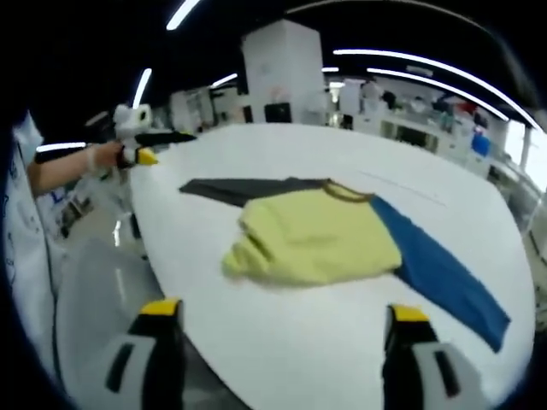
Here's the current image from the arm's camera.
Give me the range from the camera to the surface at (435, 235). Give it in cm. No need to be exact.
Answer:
The depth is 27 centimeters.
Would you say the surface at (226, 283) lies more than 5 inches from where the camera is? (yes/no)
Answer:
Yes.
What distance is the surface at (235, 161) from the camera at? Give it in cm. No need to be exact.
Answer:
About 67 centimeters from the camera.
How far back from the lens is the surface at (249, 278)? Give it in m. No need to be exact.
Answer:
It's roughly 0.26 meters from the lens.
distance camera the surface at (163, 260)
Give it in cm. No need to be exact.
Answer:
I'd estimate 30 centimeters.
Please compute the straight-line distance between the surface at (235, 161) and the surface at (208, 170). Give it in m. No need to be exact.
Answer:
approx 0.11 meters
